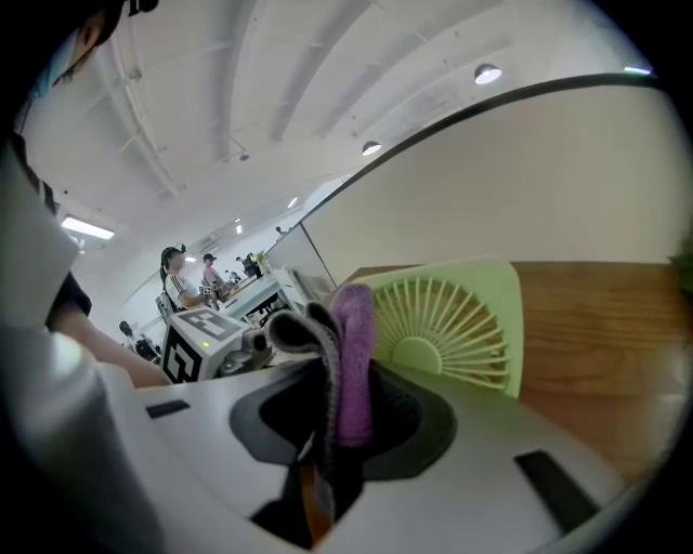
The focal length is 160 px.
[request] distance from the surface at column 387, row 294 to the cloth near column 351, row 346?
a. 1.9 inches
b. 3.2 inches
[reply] a. 1.9 inches
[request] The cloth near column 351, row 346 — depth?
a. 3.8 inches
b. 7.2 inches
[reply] a. 3.8 inches
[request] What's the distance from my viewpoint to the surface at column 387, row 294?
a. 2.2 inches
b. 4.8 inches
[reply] b. 4.8 inches
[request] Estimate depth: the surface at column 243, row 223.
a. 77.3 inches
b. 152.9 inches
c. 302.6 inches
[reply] b. 152.9 inches
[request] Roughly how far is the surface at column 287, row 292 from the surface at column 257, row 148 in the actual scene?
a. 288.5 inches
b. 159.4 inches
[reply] b. 159.4 inches
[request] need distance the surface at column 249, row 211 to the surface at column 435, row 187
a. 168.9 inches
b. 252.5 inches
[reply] a. 168.9 inches
